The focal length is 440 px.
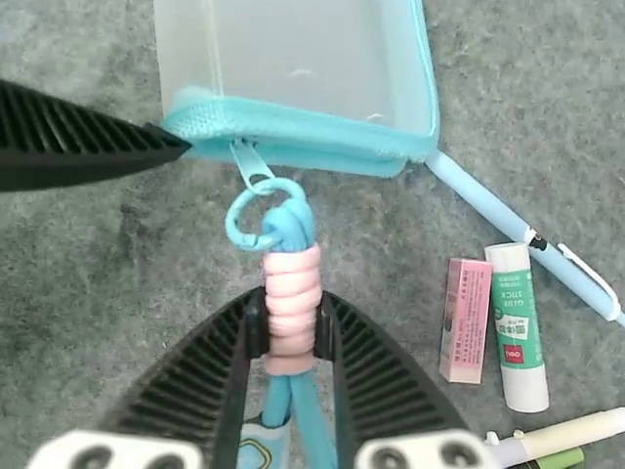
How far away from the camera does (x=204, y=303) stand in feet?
0.691

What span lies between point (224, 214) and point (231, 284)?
0.034m

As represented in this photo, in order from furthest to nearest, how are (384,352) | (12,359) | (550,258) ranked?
(550,258) > (12,359) > (384,352)

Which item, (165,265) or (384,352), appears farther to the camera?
(165,265)

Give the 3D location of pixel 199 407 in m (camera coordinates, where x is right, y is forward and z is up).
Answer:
(-0.024, 0.085, -0.033)

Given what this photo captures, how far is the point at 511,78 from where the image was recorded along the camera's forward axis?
23.3 cm

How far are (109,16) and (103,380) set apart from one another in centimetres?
17.1

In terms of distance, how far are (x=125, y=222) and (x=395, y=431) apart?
17.0 cm

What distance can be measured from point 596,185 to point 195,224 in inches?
8.26

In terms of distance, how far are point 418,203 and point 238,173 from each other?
91 mm

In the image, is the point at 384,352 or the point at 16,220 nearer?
the point at 384,352

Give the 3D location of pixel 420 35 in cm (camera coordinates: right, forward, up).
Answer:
(4.9, 21.9, 9.9)

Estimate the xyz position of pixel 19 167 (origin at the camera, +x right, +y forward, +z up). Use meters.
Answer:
(-0.065, 0.095, 0.014)

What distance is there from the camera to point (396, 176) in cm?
22.3

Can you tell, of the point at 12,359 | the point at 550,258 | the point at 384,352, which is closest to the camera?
the point at 384,352

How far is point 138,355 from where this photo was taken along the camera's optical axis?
8.14 inches

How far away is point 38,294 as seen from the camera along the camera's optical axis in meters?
0.202

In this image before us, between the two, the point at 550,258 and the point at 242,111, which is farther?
the point at 550,258

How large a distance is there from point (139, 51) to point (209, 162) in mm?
62

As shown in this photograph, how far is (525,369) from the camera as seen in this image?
0.695ft

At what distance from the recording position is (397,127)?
0.219 metres

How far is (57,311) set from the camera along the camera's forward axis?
0.666 feet

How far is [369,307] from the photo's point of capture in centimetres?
22.0
